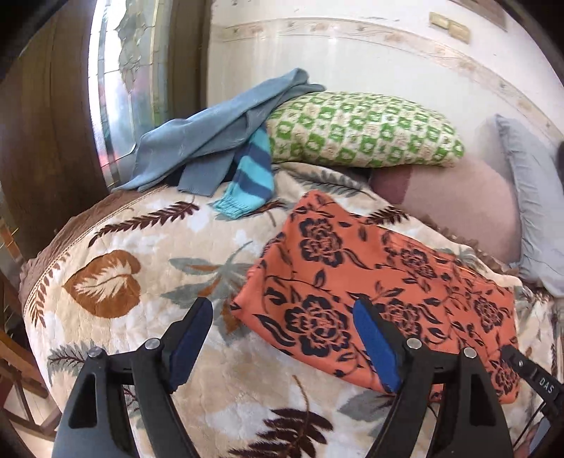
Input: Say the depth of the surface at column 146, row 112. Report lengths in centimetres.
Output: 64.6
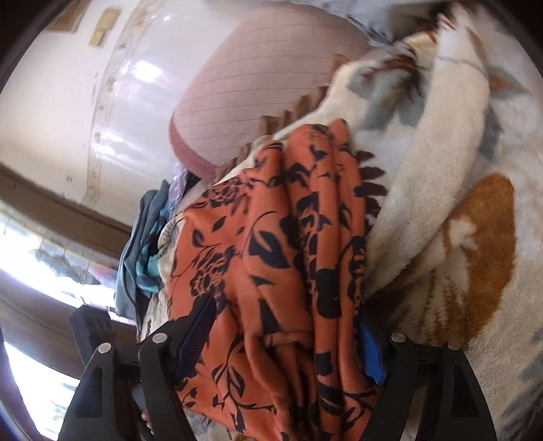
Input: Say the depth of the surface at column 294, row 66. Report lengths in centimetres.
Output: 26.9
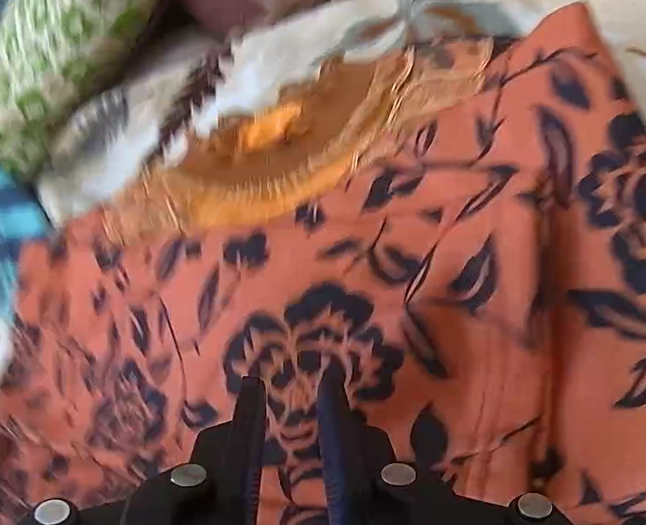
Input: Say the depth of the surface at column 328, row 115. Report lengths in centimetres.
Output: 21.9
